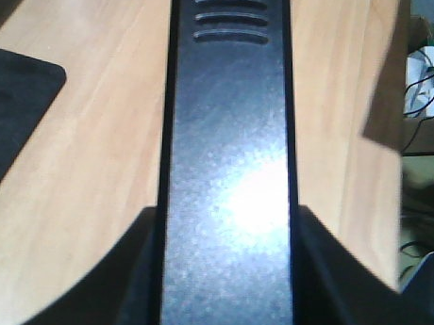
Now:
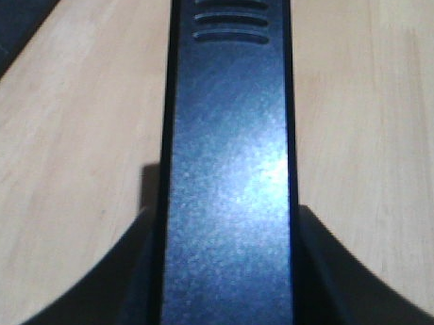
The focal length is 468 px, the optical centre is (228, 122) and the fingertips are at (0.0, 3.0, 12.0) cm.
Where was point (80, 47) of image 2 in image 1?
[66, 137]
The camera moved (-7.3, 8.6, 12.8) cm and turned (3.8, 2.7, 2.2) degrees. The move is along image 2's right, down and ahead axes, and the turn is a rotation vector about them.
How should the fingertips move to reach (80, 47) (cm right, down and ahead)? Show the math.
Same point in image 1: (66, 137)
Lens distortion: small
With the camera's turn undone = (66, 137) rotated by (-3.8, -2.7, -2.2) degrees = (41, 176)
Shift in y = 176 - 47 = 129 px
Pixels from centre = 176 - 122 = 54 px
Depth = (focal length * move down - pixels from centre * move ahead) / shift = (468 * 8.6 - 54 * 12.8) / 129 = (4024.8 - 691.2) / 129 = 3333.6 / 129 = 25.8 cm
Right of the camera = (x - centre x) * depth / focal length = (80 - 228) * 25.8 / 468 = -8.2 cm
Down from the camera = (y - centre y) * depth / focal length = (47 - 122) * 25.8 / 468 = -4.1 cm
Offset = (right, down, depth) - fingertips = (-8.2, -4.1, 25.8) - (0.0, 3.0, 12.0) = (-8.2, -7.1, 13.8) cm
Between the fingers? no
